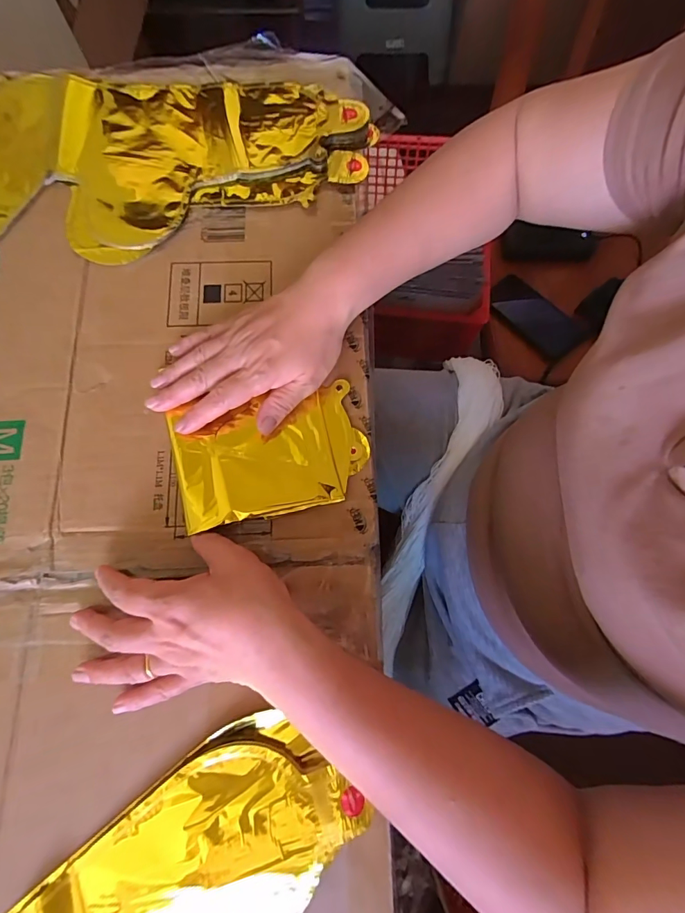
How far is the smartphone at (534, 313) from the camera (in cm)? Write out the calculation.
Edge pixels: (498, 282), (573, 350)
Physical size parallel to the image plane: about 17.6 cm
Apparent size = sqrt((573 - 498)^2 + (350 - 282)^2) = 101 px
Focal length: about 430 px
Depth = focal length * physical size / apparent size = 430 * 17.6 / 101 = 74.9 cm
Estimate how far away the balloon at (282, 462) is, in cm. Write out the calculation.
Edge pixels: (176, 477), (369, 442)
Physical size parallel to the image plane: about 15.4 cm
Apparent size = sqrt((369 - 176)^2 + (477 - 442)^2) = 196 px
Depth = focal length * physical size / apparent size = 430 * 15.4 / 196 = 33.8 cm
